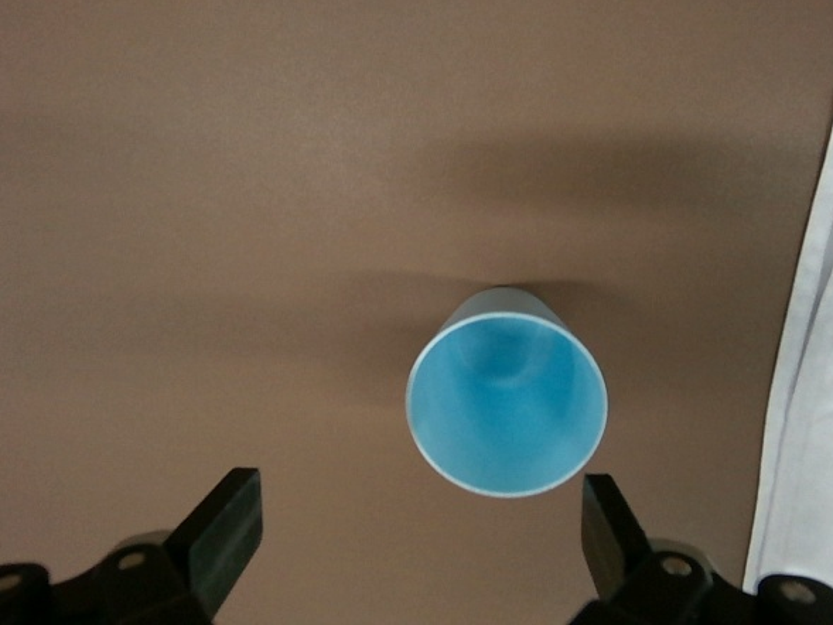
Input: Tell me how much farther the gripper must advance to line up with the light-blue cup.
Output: Around 13 centimeters
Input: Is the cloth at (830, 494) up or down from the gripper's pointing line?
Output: Down
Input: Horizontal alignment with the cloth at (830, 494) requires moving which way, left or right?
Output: Right
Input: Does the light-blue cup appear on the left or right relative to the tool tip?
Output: Right
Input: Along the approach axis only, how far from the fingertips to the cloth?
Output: Around 13 centimeters
